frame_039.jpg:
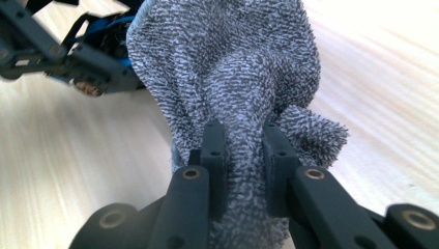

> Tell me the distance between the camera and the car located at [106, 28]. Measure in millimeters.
Estimated at 176 mm.
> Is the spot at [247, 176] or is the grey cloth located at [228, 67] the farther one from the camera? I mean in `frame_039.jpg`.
My answer is the grey cloth located at [228, 67].
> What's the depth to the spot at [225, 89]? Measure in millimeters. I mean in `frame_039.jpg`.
The spot at [225, 89] sits about 94 mm away.
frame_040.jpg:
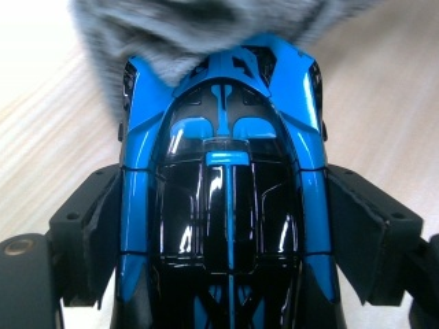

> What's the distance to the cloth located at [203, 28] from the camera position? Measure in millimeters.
Depth: 100 mm.
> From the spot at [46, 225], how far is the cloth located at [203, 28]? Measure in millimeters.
They're about 112 mm apart.
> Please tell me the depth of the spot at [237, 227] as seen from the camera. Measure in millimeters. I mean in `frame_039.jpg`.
Roughly 73 mm from the viewpoint.
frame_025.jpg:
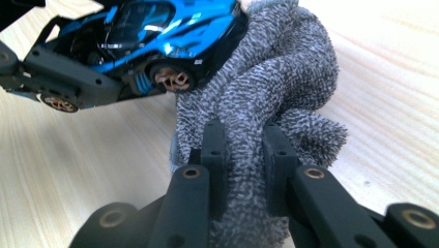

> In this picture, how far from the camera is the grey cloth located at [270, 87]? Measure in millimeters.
Around 95 mm.
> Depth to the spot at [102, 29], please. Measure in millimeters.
It's 119 mm away.
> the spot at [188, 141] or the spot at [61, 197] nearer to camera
That would be the spot at [188, 141].
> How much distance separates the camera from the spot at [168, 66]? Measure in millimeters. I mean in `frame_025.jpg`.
I'd estimate 102 mm.
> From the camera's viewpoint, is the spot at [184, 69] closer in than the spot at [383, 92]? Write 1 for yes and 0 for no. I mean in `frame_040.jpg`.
1
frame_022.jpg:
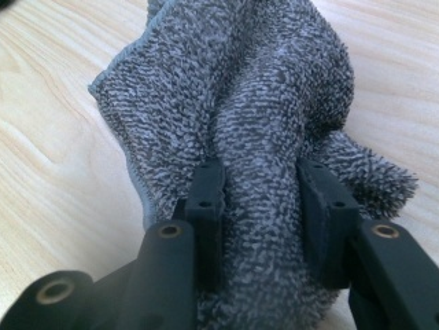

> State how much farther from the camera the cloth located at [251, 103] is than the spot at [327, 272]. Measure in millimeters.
That's about 21 mm.
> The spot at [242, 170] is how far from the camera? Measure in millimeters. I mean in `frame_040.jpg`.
Close to 80 mm.
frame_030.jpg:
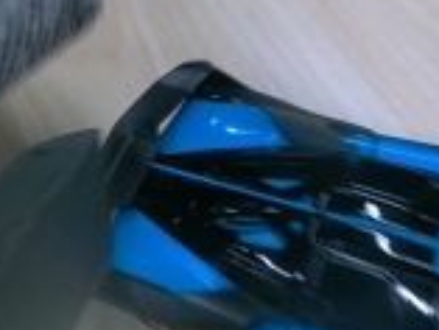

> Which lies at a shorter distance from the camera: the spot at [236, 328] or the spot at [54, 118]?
The closer one is the spot at [236, 328].
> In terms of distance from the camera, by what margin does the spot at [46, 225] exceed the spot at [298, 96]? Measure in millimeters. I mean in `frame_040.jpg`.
by 43 mm
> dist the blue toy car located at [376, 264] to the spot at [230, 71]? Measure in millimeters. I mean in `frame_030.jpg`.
It comes to 98 mm.
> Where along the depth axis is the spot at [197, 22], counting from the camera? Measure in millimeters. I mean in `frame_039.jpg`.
Its depth is about 97 mm.
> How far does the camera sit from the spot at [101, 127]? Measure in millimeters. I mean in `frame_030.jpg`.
Looks like 209 mm.
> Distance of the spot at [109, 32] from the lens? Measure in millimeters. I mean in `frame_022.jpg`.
The camera is 203 mm from the spot at [109, 32].
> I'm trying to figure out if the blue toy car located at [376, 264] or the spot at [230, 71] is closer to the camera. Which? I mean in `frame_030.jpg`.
The blue toy car located at [376, 264] sits closer.
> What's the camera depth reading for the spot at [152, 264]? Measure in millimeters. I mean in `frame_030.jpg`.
About 148 mm from the camera.
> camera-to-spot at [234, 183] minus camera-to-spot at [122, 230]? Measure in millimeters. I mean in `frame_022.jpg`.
Close to -50 mm.
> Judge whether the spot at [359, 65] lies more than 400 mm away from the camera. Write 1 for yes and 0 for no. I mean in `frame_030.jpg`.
0
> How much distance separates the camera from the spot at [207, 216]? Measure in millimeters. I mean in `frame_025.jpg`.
Roughly 52 mm.
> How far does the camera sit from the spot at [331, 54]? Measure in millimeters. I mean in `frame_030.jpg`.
That's 201 mm.
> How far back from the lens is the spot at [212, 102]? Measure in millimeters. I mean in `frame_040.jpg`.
Maybe 89 mm.
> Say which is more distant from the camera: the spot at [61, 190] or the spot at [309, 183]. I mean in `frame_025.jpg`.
The farther one is the spot at [61, 190].
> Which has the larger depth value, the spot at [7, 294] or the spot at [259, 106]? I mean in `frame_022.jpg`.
It's the spot at [7, 294].
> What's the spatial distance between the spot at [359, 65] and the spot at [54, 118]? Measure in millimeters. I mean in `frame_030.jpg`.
Around 106 mm, point to point.
